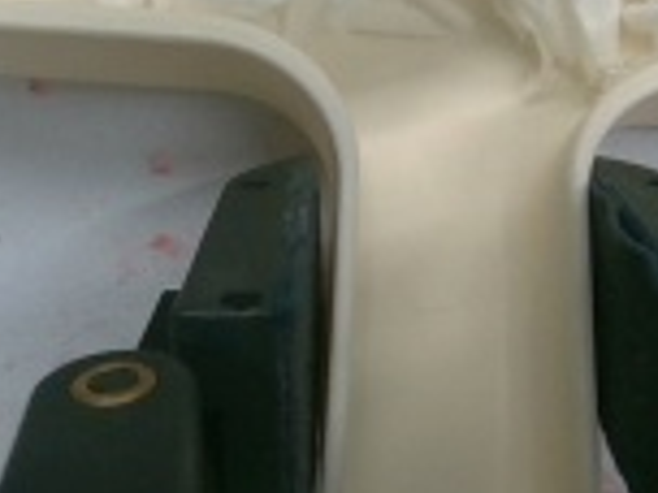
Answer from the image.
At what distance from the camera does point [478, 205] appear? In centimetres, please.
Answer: 9.8
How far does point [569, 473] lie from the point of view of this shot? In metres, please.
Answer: 0.091
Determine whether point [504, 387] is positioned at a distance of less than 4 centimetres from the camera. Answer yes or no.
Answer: No.
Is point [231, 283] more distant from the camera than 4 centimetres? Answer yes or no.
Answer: Yes.
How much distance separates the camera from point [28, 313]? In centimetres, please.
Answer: 10.8
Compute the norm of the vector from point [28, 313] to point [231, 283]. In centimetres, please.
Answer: 4.4
